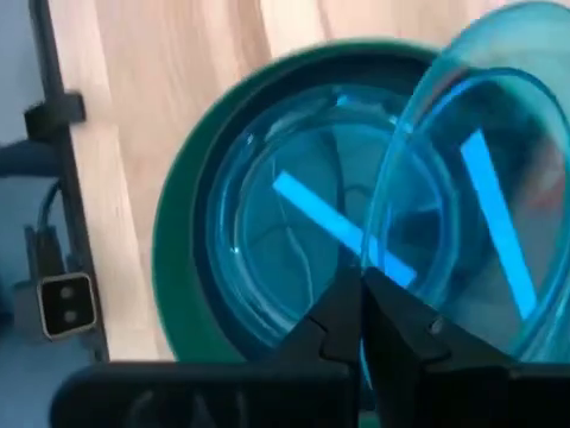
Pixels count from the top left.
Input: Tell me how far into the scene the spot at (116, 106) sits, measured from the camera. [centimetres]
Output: About 31.7 centimeters.
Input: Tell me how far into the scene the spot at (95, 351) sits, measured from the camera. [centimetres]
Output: About 31.5 centimeters.
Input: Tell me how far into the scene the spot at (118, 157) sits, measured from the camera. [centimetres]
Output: About 31.7 centimeters.
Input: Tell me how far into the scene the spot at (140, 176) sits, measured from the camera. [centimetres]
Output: About 31.1 centimeters.
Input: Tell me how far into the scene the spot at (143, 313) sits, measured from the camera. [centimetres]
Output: About 31.2 centimeters.
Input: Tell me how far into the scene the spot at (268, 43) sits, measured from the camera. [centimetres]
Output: About 28.3 centimeters.
